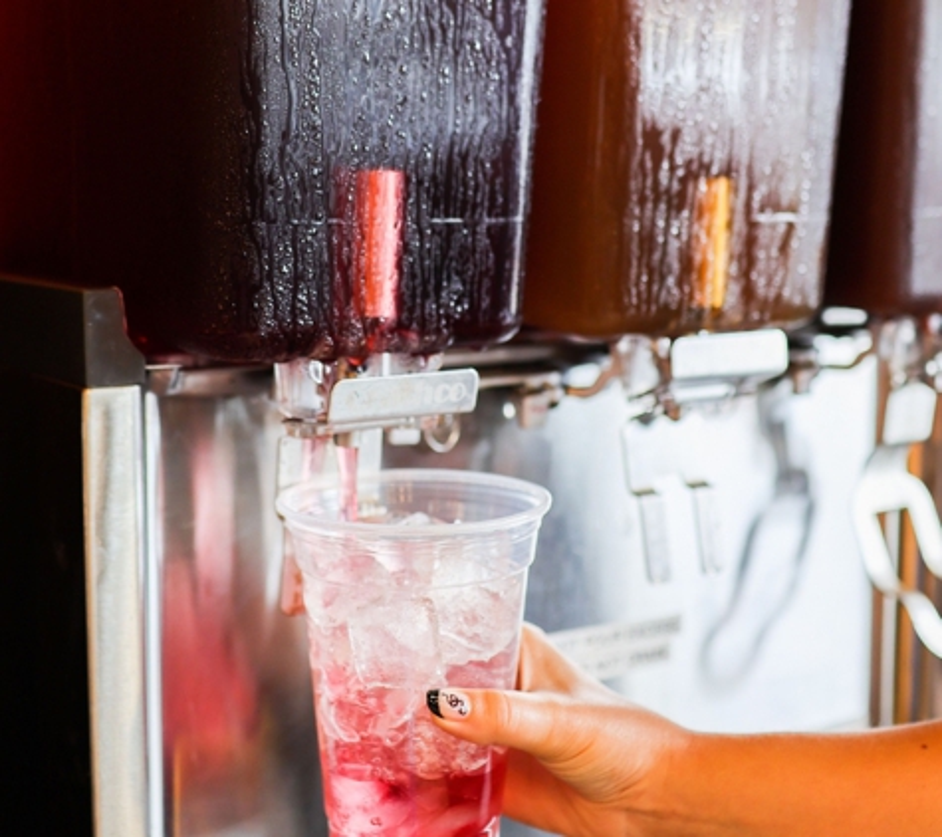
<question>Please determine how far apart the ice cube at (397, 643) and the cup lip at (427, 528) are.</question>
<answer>about 4.3 centimeters</answer>
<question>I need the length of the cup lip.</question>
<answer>about 9.9 centimeters</answer>
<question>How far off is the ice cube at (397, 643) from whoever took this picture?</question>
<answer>about 75.8 centimeters</answer>
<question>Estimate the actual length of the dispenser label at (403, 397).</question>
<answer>about 5.3 centimeters</answer>
